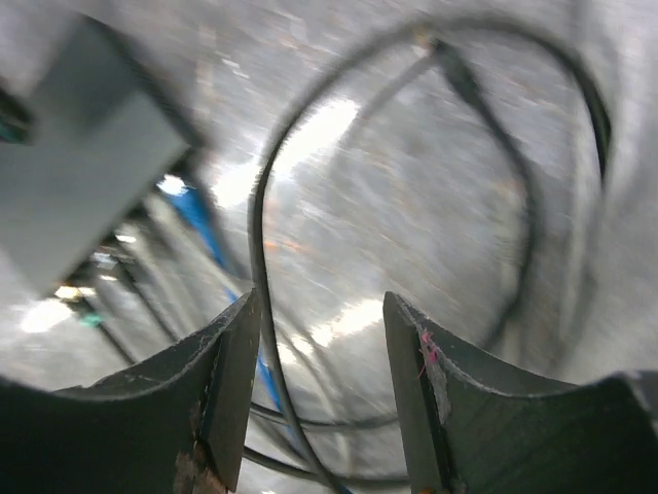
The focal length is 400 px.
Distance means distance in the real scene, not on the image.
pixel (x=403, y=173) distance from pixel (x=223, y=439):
17cm
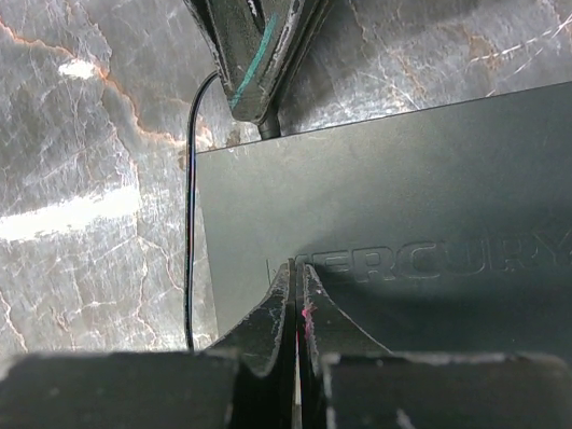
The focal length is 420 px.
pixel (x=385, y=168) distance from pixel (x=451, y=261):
4cm
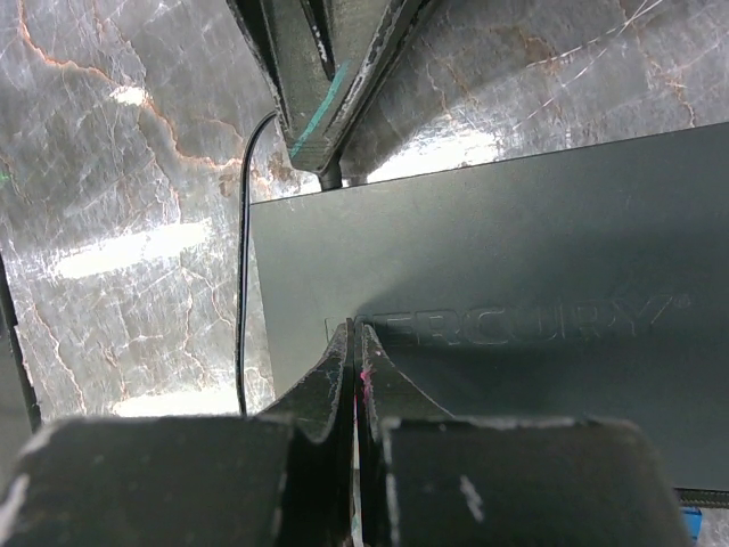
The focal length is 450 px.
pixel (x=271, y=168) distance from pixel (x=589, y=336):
13cm
